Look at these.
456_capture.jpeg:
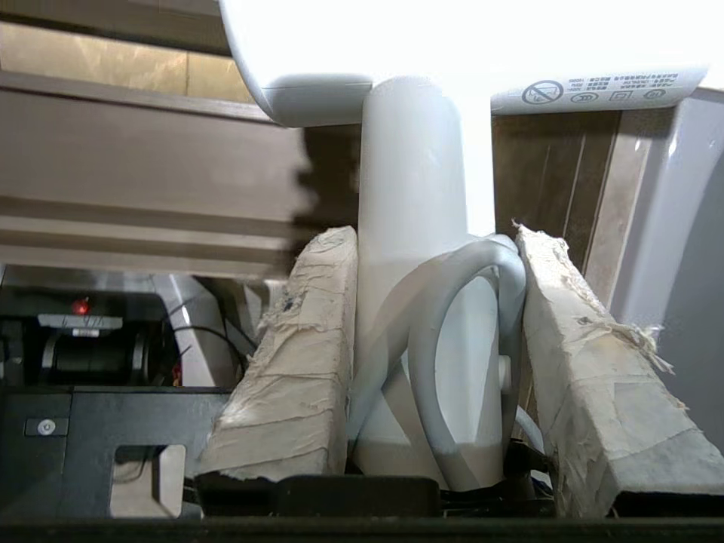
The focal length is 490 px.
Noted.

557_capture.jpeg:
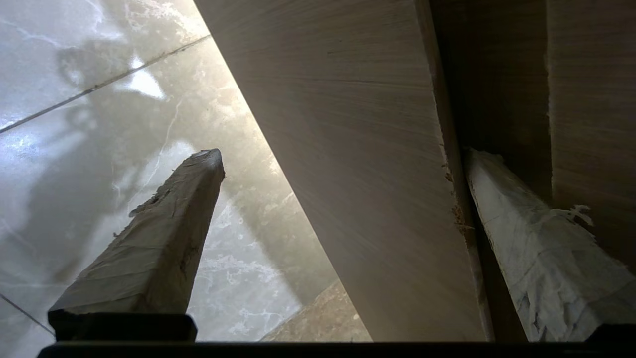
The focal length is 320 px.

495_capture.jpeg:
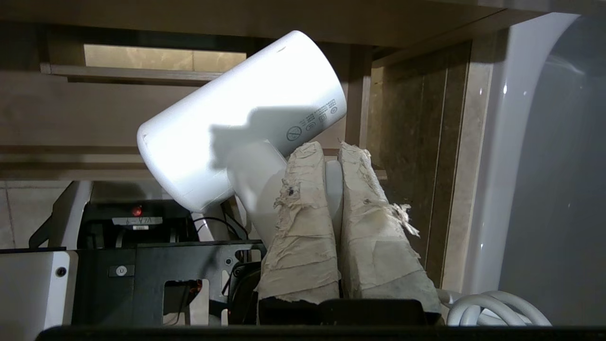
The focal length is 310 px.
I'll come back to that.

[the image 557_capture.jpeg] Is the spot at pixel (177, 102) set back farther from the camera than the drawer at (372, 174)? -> Yes.
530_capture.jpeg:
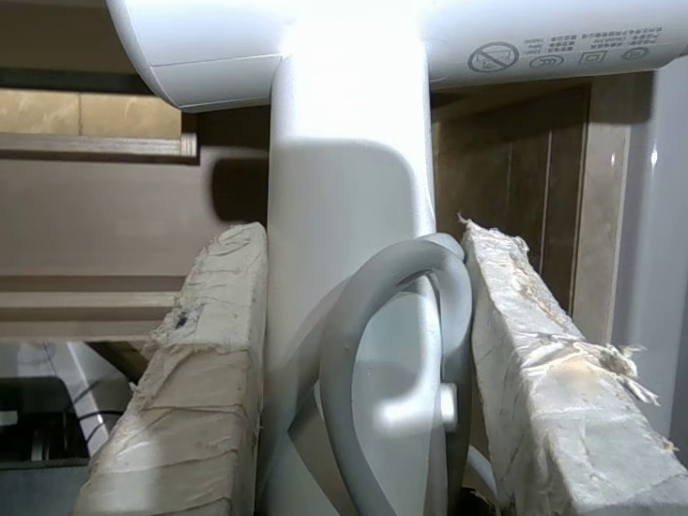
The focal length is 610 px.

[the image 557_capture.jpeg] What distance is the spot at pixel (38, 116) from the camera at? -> 397 mm.
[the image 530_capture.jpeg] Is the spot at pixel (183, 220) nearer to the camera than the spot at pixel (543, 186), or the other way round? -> The spot at pixel (543, 186).
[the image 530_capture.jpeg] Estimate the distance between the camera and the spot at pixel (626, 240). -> 612 mm.
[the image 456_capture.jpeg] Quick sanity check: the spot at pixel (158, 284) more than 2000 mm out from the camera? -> No.
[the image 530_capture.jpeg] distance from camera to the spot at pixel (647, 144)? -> 599 mm.
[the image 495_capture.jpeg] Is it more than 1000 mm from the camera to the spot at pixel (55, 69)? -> No.
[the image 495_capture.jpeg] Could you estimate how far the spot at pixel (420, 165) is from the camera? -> 701 mm.
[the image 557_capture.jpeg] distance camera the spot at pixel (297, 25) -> 146 mm.
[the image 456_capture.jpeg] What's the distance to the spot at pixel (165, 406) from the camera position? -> 423 mm.
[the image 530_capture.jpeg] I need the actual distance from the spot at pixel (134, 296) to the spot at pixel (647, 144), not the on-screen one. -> 628 mm.
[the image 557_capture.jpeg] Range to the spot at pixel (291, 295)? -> 659 mm.
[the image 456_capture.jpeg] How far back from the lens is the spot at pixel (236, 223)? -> 803 mm.
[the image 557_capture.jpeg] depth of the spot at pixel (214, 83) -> 483 mm.
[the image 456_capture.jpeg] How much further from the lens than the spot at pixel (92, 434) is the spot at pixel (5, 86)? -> 272 mm.
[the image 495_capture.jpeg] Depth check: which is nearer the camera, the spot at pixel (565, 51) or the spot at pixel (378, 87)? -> The spot at pixel (565, 51).
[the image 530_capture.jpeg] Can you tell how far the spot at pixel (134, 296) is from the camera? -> 794 mm.
